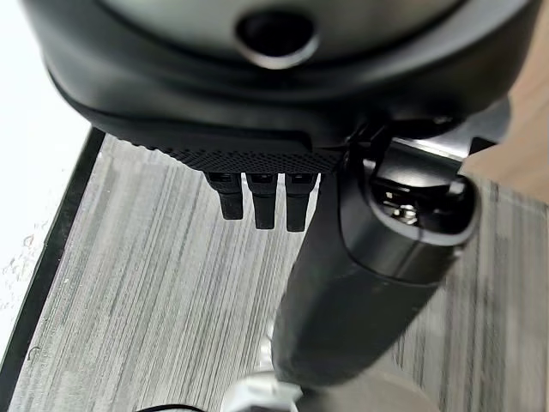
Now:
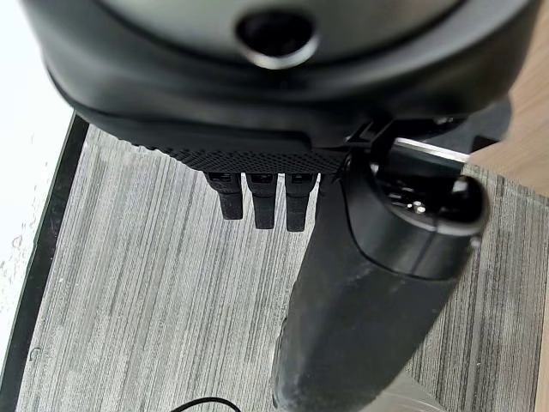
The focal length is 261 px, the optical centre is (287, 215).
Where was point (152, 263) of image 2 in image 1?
[154, 265]
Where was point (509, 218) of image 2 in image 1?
[505, 222]
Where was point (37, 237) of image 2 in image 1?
[47, 238]
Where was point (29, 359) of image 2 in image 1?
[27, 358]
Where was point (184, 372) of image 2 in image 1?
[179, 376]
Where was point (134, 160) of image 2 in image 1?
[143, 169]
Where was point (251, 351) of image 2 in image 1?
[247, 356]
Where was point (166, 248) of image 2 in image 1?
[169, 251]
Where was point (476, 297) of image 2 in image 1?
[477, 304]
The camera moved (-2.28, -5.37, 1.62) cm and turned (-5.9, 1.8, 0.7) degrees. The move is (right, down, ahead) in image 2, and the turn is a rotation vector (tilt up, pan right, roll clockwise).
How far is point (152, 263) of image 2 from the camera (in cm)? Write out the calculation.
In image 1: (154, 265)
Lens distortion: small
Corrected for the turn = (154, 265) rotated by (5.9, -1.8, -0.7) degrees = (146, 240)
Parallax in y = 240 - 263 = -23 px
Pixels from centre = 240 - 215 = 25 px
Depth = (focal length * move down - pixels from centre * move ahead) / parallax = (261 * (-5.37) - 25 * 1.62) / (-23) = (-1401.57 - 40.5) / (-23) = -1442.07 / (-23) = 62.7 cm
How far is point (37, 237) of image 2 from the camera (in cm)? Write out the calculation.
In image 1: (47, 238)
Lens distortion: small
Corrected for the turn = (47, 238) rotated by (5.9, -1.8, -0.7) degrees = (33, 214)
Parallax in y = 214 - 237 = -23 px
Pixels from centre = 214 - 215 = -1 px
Depth = (focal length * move down - pixels from centre * move ahead) / parallax = (261 * (-5.37) - (-1) * 1.62) / (-23) = (-1401.57 - (-1.62)) / (-23) = -1399.95 / (-23) = 60.9 cm
